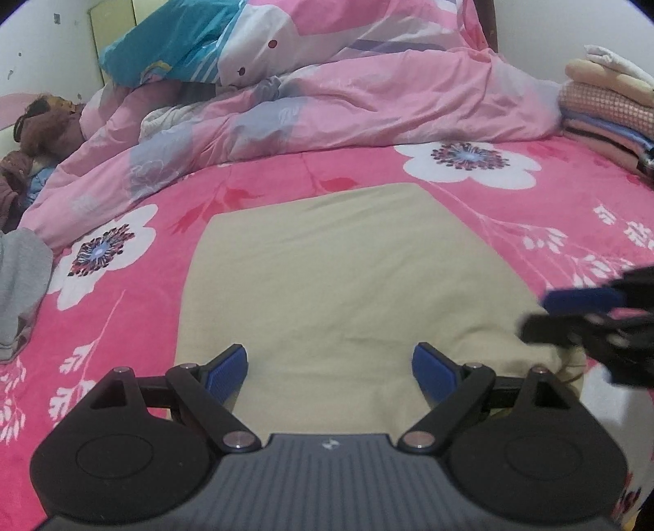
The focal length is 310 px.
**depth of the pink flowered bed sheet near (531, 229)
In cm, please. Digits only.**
25.9

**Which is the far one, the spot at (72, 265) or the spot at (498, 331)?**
spot at (72, 265)

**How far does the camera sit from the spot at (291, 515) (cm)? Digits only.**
4.0

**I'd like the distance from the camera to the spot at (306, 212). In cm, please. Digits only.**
26.2

